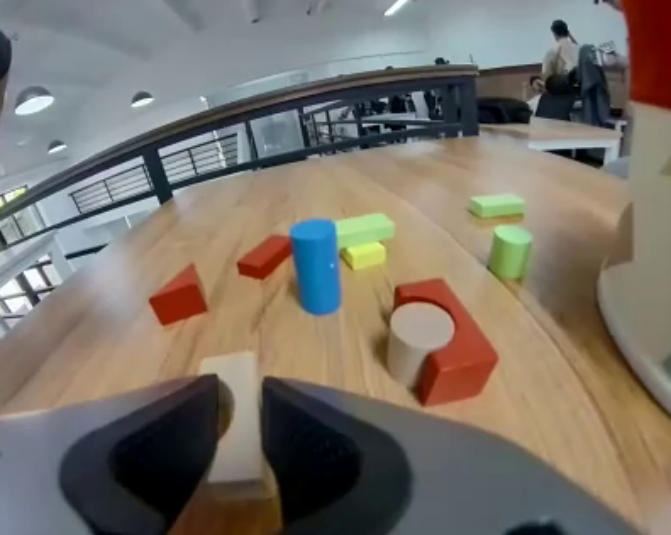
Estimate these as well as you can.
The z-distance from the camera to the spot at pixel (400, 134) is nine hundred twenty-two millimetres.
In camera coordinates, the spot at pixel (305, 75) has a depth of five thousand one hundred forty-one millimetres.
The distance from the camera to the spot at pixel (99, 126) comes out to three thousand seven hundred sixty-three millimetres.
